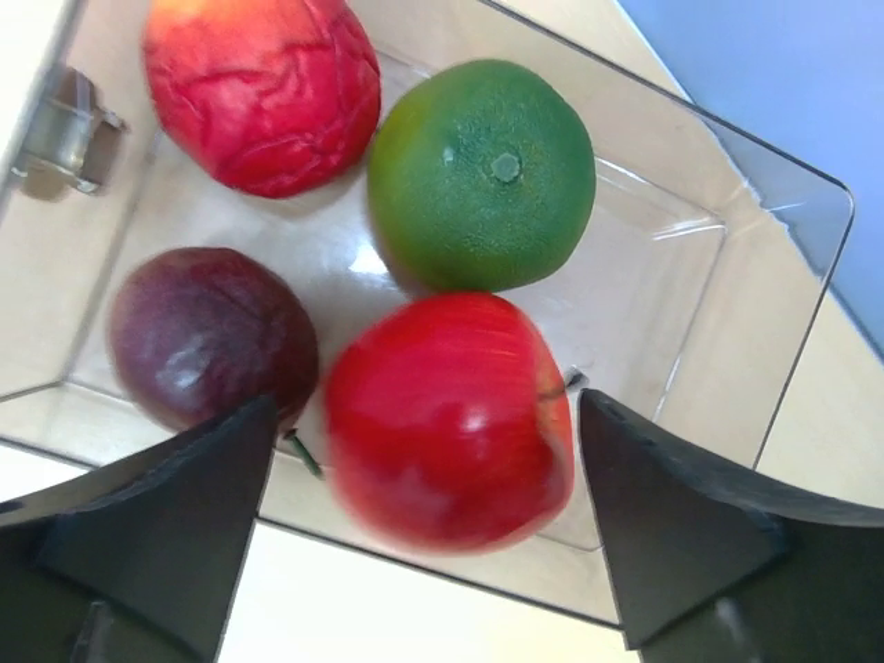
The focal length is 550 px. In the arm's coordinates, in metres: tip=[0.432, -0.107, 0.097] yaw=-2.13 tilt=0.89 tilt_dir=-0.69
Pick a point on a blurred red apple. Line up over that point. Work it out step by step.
Blurred red apple: pixel (449, 421)
Where the gripper would land: (425, 406)
Offset right in the image ~ 0.003 m
Offset up in the image ~ -0.001 m
Image right, in the arm's axes = (cos(yaw), sin(yaw)) = (cos(-2.13), sin(-2.13)) = (-0.531, -0.848)
Image up, in the arm's axes = (-sin(yaw), cos(yaw)) = (0.848, -0.531)
Move = offset right * image right + offset up * image up = 0.003 * (-0.531, -0.848) + (-0.001) * (0.848, -0.531) = (-0.002, -0.002) m
Goal = tip + move = (0.432, -0.107) + (-0.002, -0.002) = (0.430, -0.109) m
Length of the move = sqrt((-0.002)**2 + (-0.002)**2) = 0.003 m
Already lined up (within 0.02 m)? 0.003 < 0.02, so yes
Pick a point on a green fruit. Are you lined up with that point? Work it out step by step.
Green fruit: pixel (481, 173)
Where the gripper would land: (425, 406)
Offset right in the image ~ 0.016 m
Offset up in the image ~ 0.064 m
Image right, in the arm's axes = (cos(yaw), sin(yaw)) = (cos(-2.13), sin(-2.13)) = (-0.531, -0.848)
Image up, in the arm's axes = (-sin(yaw), cos(yaw)) = (0.848, -0.531)
Move = offset right * image right + offset up * image up = 0.016 * (-0.531, -0.848) + 0.064 * (0.848, -0.531) = (0.046, -0.048) m
Goal = tip + move = (0.432, -0.107) + (0.046, -0.048) = (0.478, -0.155) m
Length of the move = sqrt(0.046**2 + (-0.048)**2) = 0.066 m
Lined up (within 0.02 m)? 0.066 >= 0.02, so no
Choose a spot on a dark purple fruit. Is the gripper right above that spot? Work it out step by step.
Dark purple fruit: pixel (207, 339)
Where the gripper would land: (425, 406)
Offset right in the image ~ -0.058 m
Offset up in the image ~ 0.019 m
Image right, in the arm's axes = (cos(yaw), sin(yaw)) = (cos(-2.13), sin(-2.13)) = (-0.531, -0.848)
Image up, in the arm's axes = (-sin(yaw), cos(yaw)) = (0.848, -0.531)
Move = offset right * image right + offset up * image up = -0.058 * (-0.531, -0.848) + 0.019 * (0.848, -0.531) = (0.047, 0.039) m
Goal = tip + move = (0.432, -0.107) + (0.047, 0.039) = (0.479, -0.068) m
Length of the move = sqrt(0.047**2 + 0.039**2) = 0.061 m
Lined up (within 0.02 m)? 0.061 >= 0.02, so no
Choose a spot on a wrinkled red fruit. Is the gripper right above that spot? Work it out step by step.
Wrinkled red fruit: pixel (263, 90)
Where the gripper would land: (425, 406)
Offset right in the image ~ -0.041 m
Offset up in the image ~ 0.081 m
Image right, in the arm's axes = (cos(yaw), sin(yaw)) = (cos(-2.13), sin(-2.13)) = (-0.531, -0.848)
Image up, in the arm's axes = (-sin(yaw), cos(yaw)) = (0.848, -0.531)
Move = offset right * image right + offset up * image up = -0.041 * (-0.531, -0.848) + 0.081 * (0.848, -0.531) = (0.090, -0.008) m
Goal = tip + move = (0.432, -0.107) + (0.090, -0.008) = (0.522, -0.115) m
Length of the move = sqrt(0.090**2 + (-0.008)**2) = 0.090 m
Lined up (within 0.02 m)? 0.090 >= 0.02, so no
